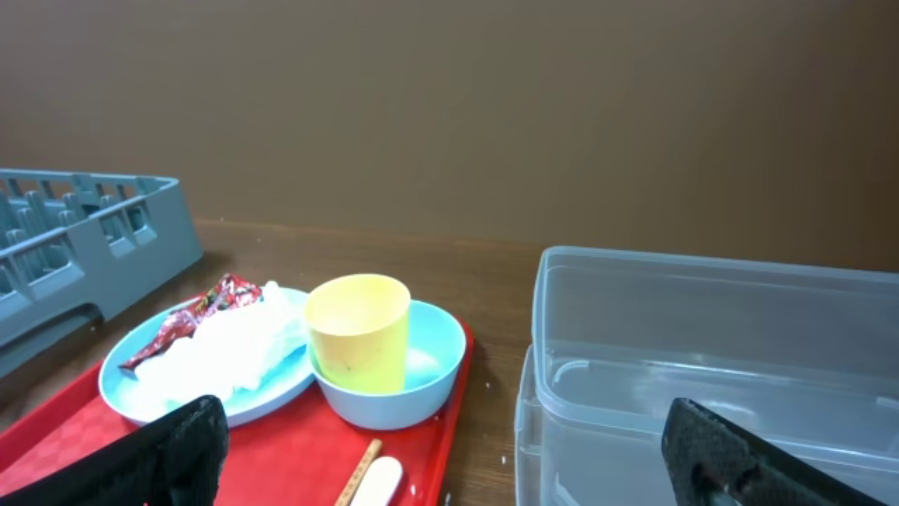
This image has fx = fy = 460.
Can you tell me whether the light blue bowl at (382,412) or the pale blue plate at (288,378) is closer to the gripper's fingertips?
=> The light blue bowl.
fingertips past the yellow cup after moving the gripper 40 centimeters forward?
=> Yes.
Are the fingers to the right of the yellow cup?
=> Yes.
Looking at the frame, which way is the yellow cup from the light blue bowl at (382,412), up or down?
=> Up.
